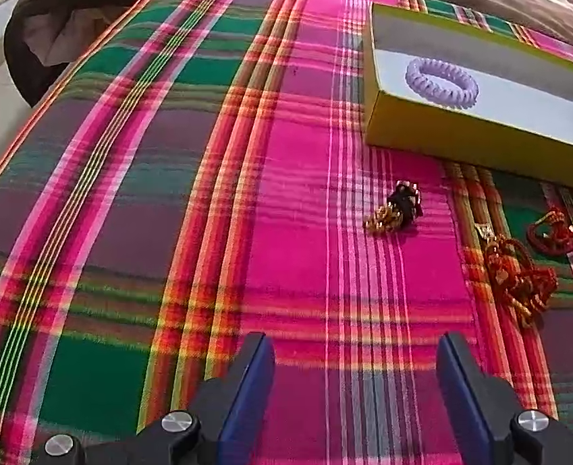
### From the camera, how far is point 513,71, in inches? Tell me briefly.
The camera is 11.9 inches from point 513,71.

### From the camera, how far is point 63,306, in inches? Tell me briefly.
The camera is 5.7 inches from point 63,306.

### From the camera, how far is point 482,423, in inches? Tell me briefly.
The camera is 2.9 inches from point 482,423.

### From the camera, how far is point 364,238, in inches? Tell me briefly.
The camera is 7.1 inches from point 364,238.

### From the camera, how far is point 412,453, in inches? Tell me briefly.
The camera is 4.8 inches from point 412,453.

